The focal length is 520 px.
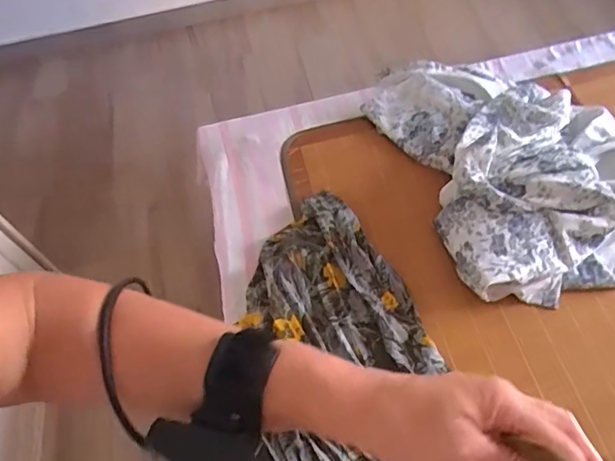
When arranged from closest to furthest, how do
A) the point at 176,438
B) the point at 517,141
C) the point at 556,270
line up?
1. the point at 176,438
2. the point at 556,270
3. the point at 517,141

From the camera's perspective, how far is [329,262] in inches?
41.50

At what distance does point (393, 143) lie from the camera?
1.221 metres

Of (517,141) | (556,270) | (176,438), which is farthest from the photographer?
(517,141)

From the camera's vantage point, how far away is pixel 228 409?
0.305m

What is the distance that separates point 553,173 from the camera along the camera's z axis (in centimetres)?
98.8

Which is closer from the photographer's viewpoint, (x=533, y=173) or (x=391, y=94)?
(x=533, y=173)

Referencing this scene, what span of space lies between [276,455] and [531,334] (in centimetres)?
49.7

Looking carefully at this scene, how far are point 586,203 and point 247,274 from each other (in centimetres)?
67.1

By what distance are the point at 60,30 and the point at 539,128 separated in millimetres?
1952

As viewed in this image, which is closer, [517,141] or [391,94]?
[517,141]

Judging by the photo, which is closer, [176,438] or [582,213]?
[176,438]

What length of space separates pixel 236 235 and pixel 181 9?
1.524 metres

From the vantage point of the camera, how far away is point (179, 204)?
6.049 feet

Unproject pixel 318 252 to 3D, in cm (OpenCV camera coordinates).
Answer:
(2.4, 4.5, 107.3)

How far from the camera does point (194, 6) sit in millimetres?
2268

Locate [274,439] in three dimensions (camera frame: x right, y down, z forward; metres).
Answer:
(-0.055, 0.352, 0.886)

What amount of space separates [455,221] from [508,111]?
1.068 feet

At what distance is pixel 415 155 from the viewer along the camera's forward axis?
3.911 feet

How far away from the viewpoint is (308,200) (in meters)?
1.159

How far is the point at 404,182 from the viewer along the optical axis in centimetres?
117.0

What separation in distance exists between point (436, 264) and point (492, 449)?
32.13 inches

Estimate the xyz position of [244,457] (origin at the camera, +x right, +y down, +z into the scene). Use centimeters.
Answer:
(-3.5, 12.8, 29.6)
